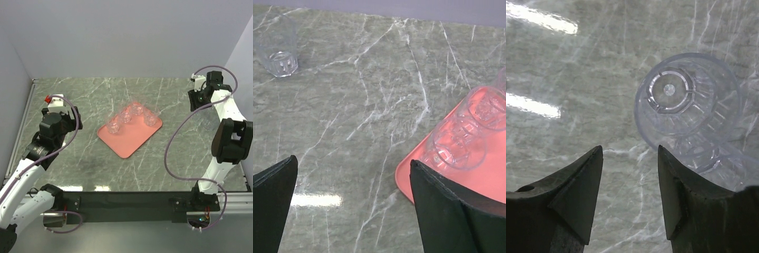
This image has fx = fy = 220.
[INFO] the stray tumbler at <275, 45> side relative to gripper (left/right): Left
[INFO] the stray tumbler at <275, 45> along-axis offset from the jaw tips: 0.372 meters
